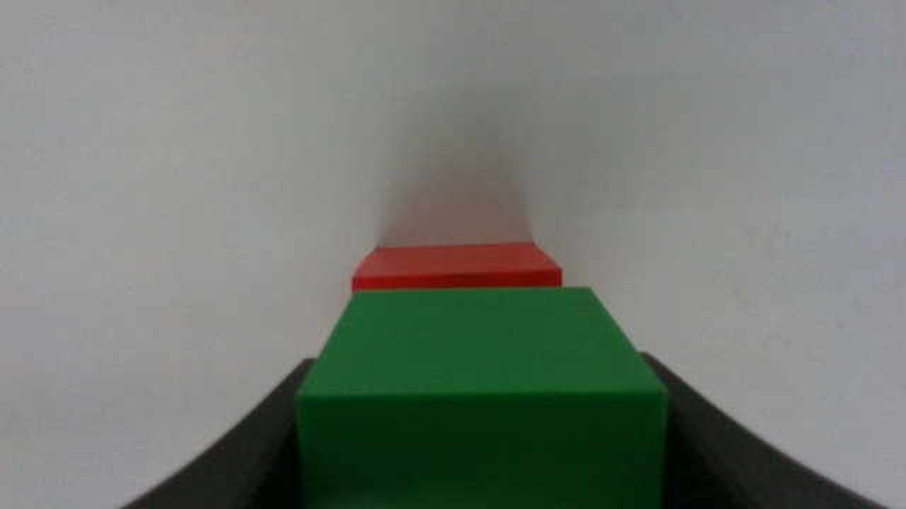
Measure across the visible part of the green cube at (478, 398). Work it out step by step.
Real size ≈ 5.3 cm
Opposite edges: (297, 398), (666, 398)
Size in pixels = 666 − 297 = 369 px
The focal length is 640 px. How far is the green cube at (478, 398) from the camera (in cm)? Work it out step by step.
Distance = focal length × real size / size in pixels = 640 × 5.3 / 369 = 9.2 cm
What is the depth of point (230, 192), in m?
0.190
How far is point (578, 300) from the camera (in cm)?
14.5
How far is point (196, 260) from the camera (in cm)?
19.1
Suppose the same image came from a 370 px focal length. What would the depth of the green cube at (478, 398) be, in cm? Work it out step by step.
Distance = focal length × real size / size in pixels = 370 × 5.3 / 369 = 5.3 cm
